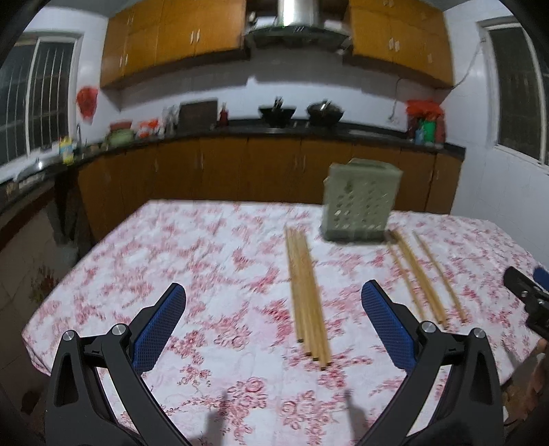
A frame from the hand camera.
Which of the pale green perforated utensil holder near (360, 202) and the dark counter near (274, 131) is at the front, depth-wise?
the pale green perforated utensil holder
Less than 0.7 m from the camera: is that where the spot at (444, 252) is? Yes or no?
yes
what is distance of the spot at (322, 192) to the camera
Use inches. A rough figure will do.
roughly 62 in
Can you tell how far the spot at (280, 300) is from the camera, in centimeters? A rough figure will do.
roughly 26 cm
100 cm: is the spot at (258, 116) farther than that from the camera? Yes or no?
yes
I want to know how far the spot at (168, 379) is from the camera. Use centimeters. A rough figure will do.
roughly 15 cm
